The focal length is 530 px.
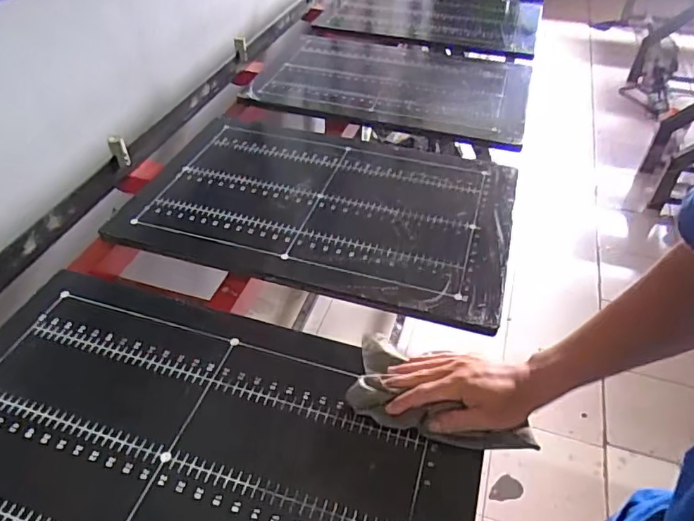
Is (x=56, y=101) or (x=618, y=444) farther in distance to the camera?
(x=618, y=444)

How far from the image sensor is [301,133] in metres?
1.028

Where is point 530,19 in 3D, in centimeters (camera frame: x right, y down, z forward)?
(56.4, -74.3, 166.9)

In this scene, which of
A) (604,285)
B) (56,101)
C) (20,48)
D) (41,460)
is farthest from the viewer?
(604,285)

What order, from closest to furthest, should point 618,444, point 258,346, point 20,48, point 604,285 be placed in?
point 258,346
point 20,48
point 618,444
point 604,285

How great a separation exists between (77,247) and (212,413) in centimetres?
65.0

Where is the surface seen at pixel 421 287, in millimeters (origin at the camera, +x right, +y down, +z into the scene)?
(103, 38, 732)

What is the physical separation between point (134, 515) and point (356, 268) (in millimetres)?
412

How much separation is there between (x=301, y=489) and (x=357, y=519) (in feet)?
0.198

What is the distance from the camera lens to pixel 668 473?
1.510 metres

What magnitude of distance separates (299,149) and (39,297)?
543mm

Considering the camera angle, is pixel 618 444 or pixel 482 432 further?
pixel 618 444

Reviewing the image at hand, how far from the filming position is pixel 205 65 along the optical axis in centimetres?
153.6

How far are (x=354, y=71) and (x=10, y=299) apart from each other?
2.939 ft

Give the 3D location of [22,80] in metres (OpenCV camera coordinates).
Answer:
(-0.675, -0.372, 1.082)

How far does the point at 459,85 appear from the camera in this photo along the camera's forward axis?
127.2 centimetres

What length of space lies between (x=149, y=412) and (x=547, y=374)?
0.422 metres

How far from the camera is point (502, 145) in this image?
1063 millimetres

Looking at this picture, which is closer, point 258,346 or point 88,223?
point 258,346

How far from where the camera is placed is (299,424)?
561 mm

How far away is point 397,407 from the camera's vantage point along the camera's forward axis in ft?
1.840

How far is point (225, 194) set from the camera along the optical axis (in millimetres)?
875

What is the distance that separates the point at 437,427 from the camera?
55.3 centimetres
